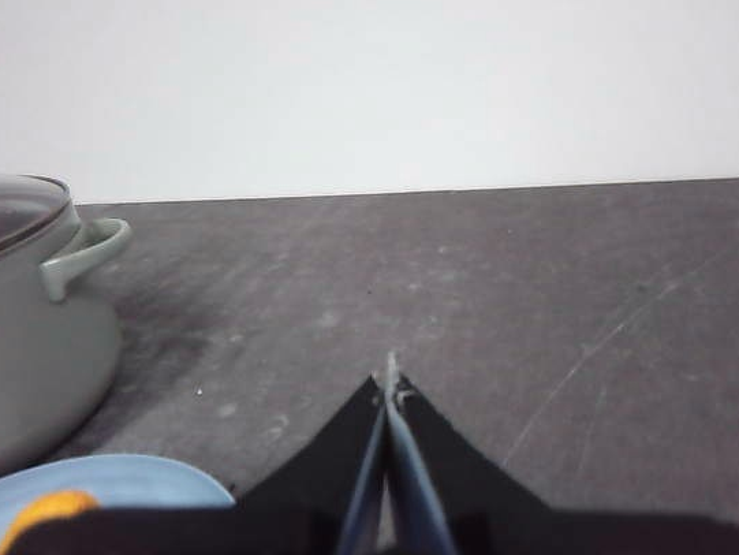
Tell me if the steamer at pixel (15, 341) is farther away than pixel (339, 167).
1: No 2: Yes
Answer:
1
Tell me if pixel (170, 238) is farther away than pixel (589, 356).
1: Yes 2: No
Answer:
1
Tell me if pixel (585, 271) is farther away than pixel (407, 171).
1: Yes 2: No
Answer:
2
Quick one: depth of pixel (353, 208)?
1: 215 millimetres 2: 1397 millimetres 3: 749 millimetres 4: 401 millimetres
Answer:
3
So how far away from us is pixel (327, 151) in this picture?
1: 360 millimetres 2: 788 millimetres 3: 164 millimetres 4: 1728 millimetres
Answer:
2
What's the 3D distance pixel (170, 238) to the steamer at pixel (15, 341)?
1: 837 millimetres 2: 393 millimetres
Answer:
2
